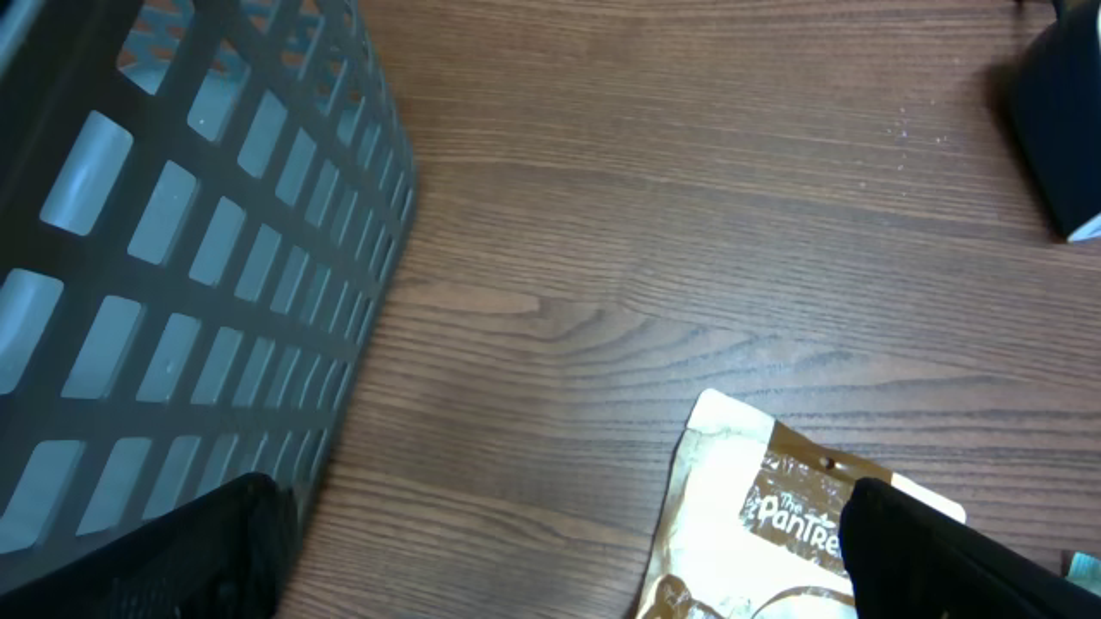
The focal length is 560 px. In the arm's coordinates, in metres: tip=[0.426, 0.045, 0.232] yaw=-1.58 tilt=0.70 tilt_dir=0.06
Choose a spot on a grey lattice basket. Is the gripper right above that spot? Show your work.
Grey lattice basket: at (209, 171)
Spot straight below the gripper: (575, 467)
Offset right in the picture ≈ -0.104 m
Offset up in the picture ≈ 0.089 m
Picture right, in the arm's axes = (cos(yaw), sin(yaw)) = (cos(-1.58), sin(-1.58)) = (-0.009, -1.000)
Picture up, in the arm's axes = (-sin(yaw), cos(yaw)) = (1.000, -0.009)
Move = offset right × picture right + offset up × picture up = -0.104 × (-0.009, -1.000) + 0.089 × (1.000, -0.009) = (0.090, 0.103) m
Target = tip + move = (0.426, 0.045) + (0.090, 0.103) = (0.516, 0.148) m
Length of the move = √(0.090² + 0.103²) = 0.137 m
Lined up (within 0.02 m)? 0.137 ≥ 0.02, so no
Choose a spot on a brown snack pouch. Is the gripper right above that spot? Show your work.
Brown snack pouch: at (747, 544)
Spot straight below the gripper: (575, 467)
Offset right in the picture ≈ 0.094 m
Offset up in the picture ≈ -0.040 m
Picture right, in the arm's axes = (cos(yaw), sin(yaw)) = (cos(-1.58), sin(-1.58)) = (-0.009, -1.000)
Picture up, in the arm's axes = (-sin(yaw), cos(yaw)) = (1.000, -0.009)
Move = offset right × picture right + offset up × picture up = 0.094 × (-0.009, -1.000) + (-0.040) × (1.000, -0.009) = (-0.041, -0.094) m
Target = tip + move = (0.426, 0.045) + (-0.041, -0.094) = (0.385, -0.049) m
Length of the move = √((-0.041)² + (-0.094)²) = 0.103 m
Lined up (within 0.02 m)? 0.103 ≥ 0.02, so no
